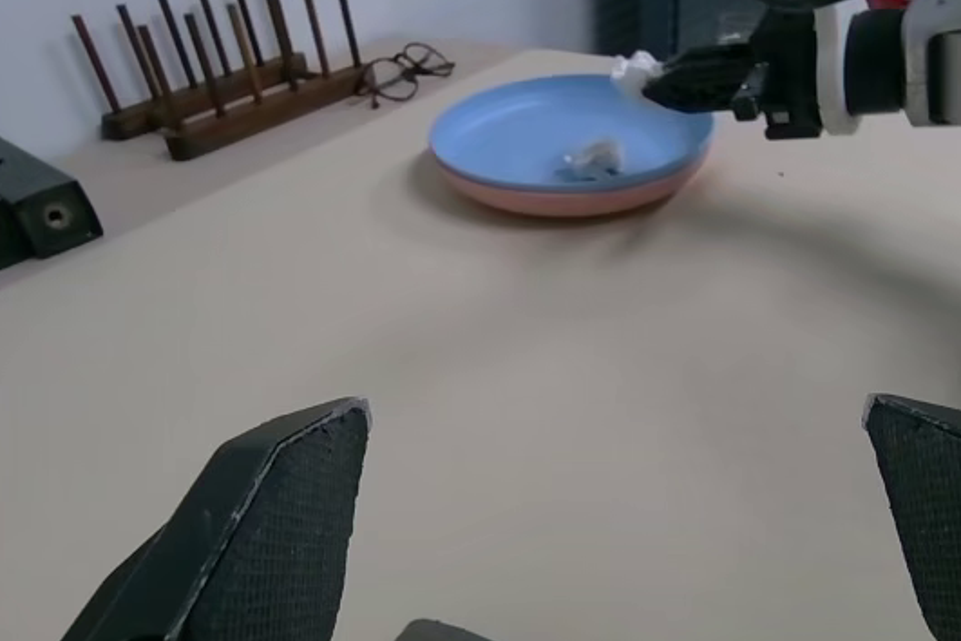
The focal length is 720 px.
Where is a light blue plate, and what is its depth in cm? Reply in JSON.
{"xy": [505, 138], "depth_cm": 51.0}
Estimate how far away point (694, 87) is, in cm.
38.5
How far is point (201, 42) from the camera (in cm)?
60.6
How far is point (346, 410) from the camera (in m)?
0.091
